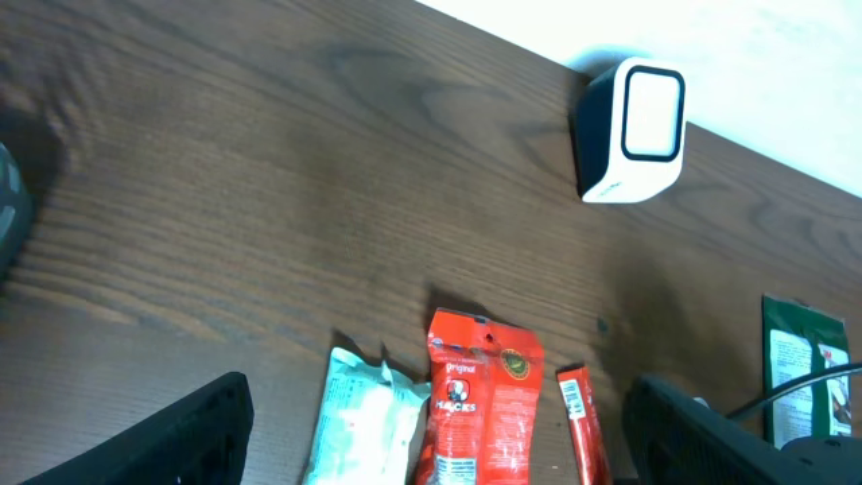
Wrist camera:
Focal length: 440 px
What's the sideways direction that gets the gripper in line with the orange-and-white packet at [575, 385]?
[A] right [B] left
A
In this view, are the fingertips located to the right of the larger red snack packet at [486, 352]?
[A] No [B] Yes
A
Can you tell me whether moving the gripper 50 cm forward would bring its fingertips beyond the larger red snack packet at [486, 352]?
[A] No [B] Yes
B
